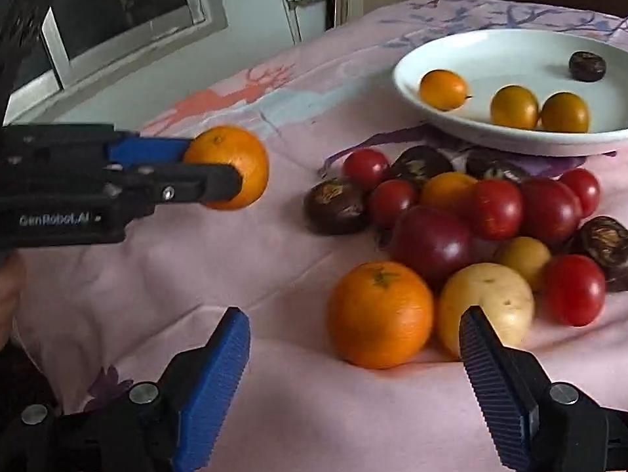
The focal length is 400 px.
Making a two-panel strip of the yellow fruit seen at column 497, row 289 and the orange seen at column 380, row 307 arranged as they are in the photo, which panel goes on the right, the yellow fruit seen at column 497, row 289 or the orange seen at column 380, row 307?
the yellow fruit

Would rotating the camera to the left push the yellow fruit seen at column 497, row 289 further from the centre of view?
yes

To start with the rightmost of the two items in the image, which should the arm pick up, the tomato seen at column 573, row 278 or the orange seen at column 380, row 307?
the tomato

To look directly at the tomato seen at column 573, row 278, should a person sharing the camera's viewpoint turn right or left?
right

